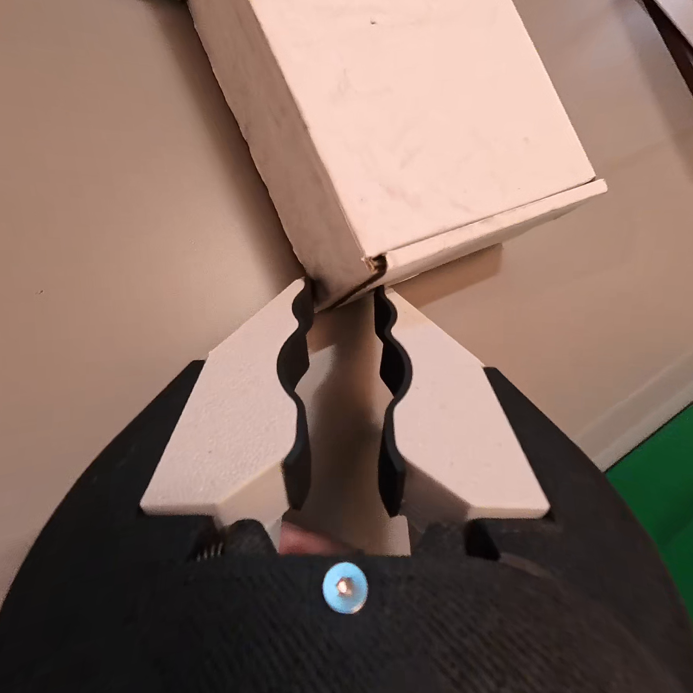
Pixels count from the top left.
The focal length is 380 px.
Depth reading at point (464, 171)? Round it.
around 12 cm
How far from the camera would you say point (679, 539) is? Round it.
around 13 cm
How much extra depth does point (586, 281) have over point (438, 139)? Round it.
around 9 cm
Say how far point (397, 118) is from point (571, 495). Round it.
around 11 cm
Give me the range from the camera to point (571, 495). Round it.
around 7 cm
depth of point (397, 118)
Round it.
around 11 cm
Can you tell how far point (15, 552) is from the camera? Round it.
around 11 cm
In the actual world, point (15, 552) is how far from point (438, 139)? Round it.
around 18 cm
